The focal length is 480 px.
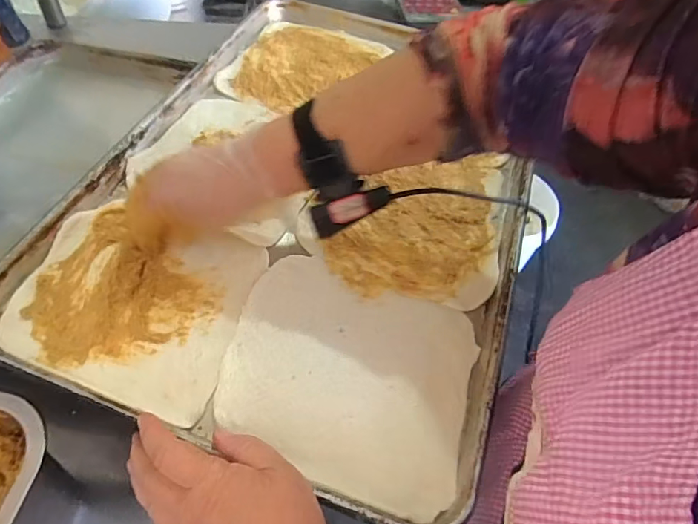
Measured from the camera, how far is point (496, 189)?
53.4cm

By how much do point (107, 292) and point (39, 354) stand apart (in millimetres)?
66

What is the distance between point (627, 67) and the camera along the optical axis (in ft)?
0.813

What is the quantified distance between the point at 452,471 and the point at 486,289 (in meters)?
0.163

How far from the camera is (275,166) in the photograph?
36.0 centimetres

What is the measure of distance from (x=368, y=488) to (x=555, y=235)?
0.442m

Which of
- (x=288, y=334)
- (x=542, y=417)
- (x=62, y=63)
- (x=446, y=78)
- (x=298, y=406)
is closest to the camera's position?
(x=542, y=417)

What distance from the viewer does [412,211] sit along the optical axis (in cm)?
49.2

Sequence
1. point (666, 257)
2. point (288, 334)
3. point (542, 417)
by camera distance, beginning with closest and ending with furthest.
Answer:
1. point (666, 257)
2. point (542, 417)
3. point (288, 334)

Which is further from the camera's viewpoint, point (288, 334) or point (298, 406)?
point (288, 334)

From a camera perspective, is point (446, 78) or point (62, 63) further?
point (62, 63)

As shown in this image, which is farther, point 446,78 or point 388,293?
point 388,293

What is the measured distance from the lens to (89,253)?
0.424 meters

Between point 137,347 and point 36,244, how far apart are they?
0.441ft

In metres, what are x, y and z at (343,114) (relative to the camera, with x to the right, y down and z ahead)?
(-0.005, -0.107, 0.350)

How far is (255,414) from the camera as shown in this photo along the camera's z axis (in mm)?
349

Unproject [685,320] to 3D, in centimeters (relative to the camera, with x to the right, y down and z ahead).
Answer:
(14.7, 2.5, 21.8)

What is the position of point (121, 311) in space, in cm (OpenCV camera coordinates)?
(-18.7, 4.1, 39.1)

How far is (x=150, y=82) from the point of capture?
2.121 ft

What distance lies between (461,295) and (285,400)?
7.07 inches

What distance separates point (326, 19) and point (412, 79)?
1.445ft

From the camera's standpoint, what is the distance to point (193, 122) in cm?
54.5

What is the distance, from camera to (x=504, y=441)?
0.373 metres
